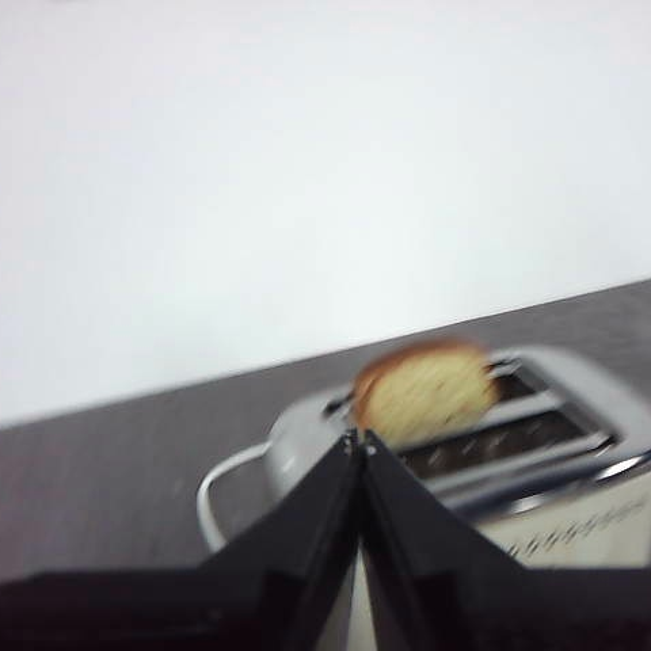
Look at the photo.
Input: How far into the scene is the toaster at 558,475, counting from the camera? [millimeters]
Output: 363mm
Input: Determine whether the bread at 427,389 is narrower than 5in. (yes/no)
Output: yes
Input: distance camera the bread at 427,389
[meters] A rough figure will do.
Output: 0.42m
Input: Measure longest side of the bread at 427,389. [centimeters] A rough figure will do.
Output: 10cm
